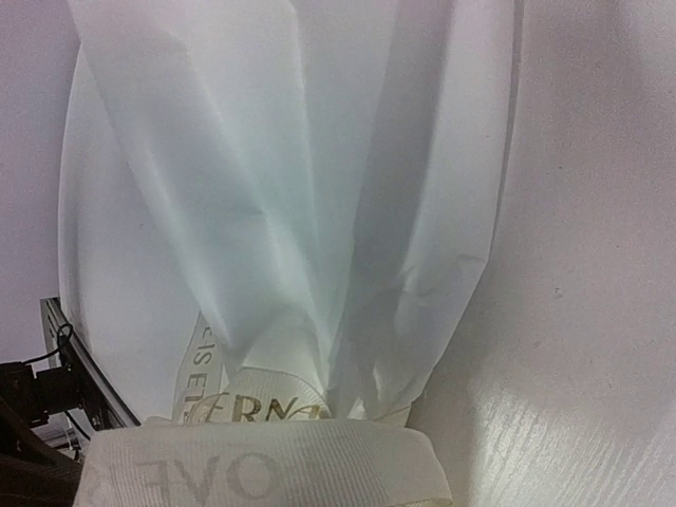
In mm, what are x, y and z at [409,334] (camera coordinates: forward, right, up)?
(126, 28, -29)

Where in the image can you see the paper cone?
(285, 190)

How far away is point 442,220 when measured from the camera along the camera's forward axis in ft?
0.386

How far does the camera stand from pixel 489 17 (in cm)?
10.0

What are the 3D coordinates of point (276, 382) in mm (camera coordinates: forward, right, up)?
(87, -14, -32)

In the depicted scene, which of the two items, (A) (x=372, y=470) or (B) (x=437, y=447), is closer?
(A) (x=372, y=470)

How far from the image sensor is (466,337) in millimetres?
121

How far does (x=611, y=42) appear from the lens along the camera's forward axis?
7.9 centimetres

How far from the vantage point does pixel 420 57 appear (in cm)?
11.2

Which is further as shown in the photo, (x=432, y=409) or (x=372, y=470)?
(x=432, y=409)

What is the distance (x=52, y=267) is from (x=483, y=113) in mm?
658

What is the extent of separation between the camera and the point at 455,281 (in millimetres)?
118

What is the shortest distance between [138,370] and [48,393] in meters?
0.211

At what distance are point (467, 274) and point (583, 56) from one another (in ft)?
0.279

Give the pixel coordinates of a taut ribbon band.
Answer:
(264, 465)

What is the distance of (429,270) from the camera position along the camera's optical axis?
0.121m

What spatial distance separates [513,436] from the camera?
0.111m

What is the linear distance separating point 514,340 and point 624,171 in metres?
0.066

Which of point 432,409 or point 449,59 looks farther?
point 432,409
